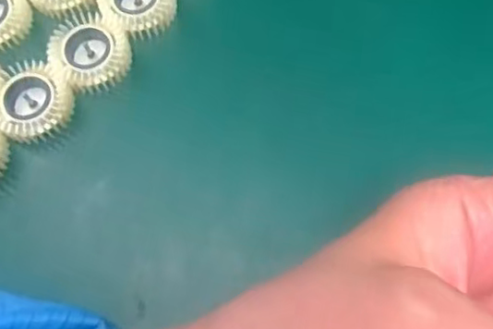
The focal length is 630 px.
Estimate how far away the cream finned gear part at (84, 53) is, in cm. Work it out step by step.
Edges: (47, 53), (131, 53)
Actual size ~ 3.5 cm
Size in pixels = 131 - 47 = 84 px
Depth = focal length * actual size / size in pixels = 630 * 3.5 / 84 = 26.2 cm
